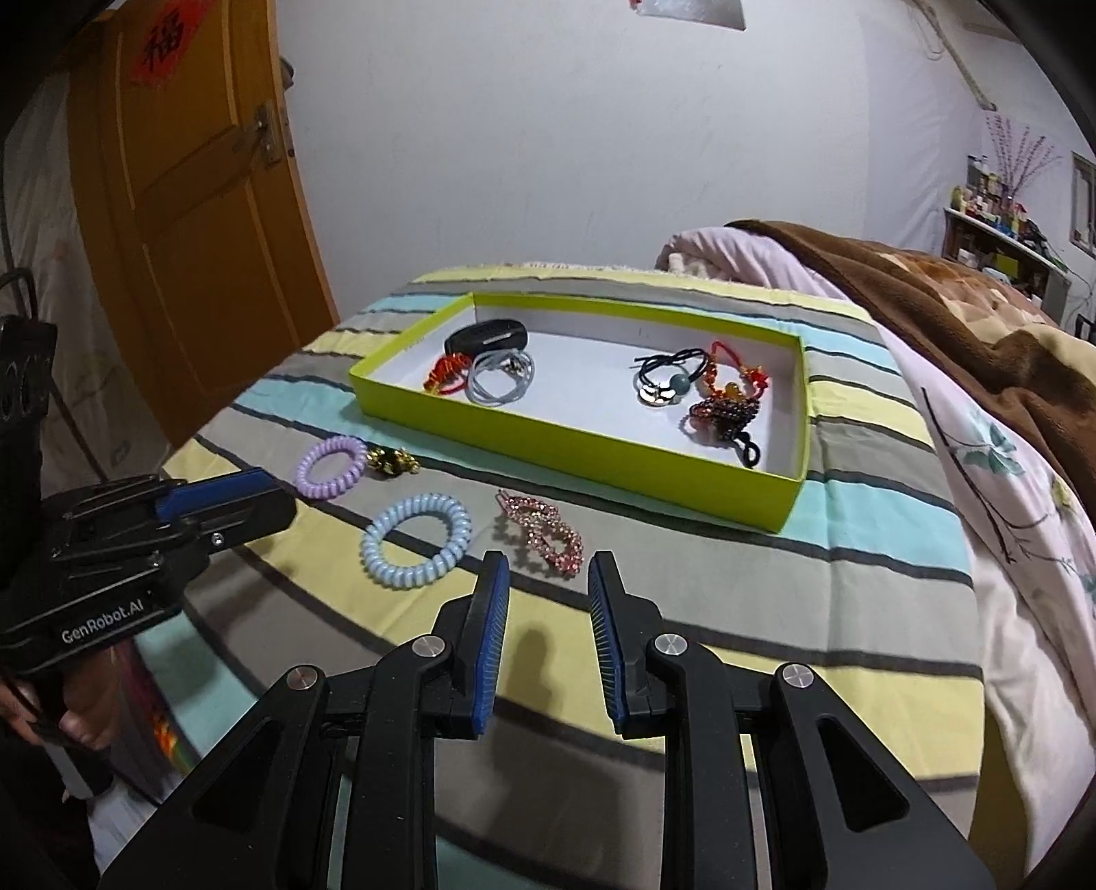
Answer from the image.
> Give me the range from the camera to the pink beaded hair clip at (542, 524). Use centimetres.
19.0 centimetres.
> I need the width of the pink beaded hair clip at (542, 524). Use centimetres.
1.8 centimetres.
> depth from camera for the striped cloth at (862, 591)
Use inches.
5.4 inches.
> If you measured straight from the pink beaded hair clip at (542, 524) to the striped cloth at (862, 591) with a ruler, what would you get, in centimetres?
14.9 centimetres.
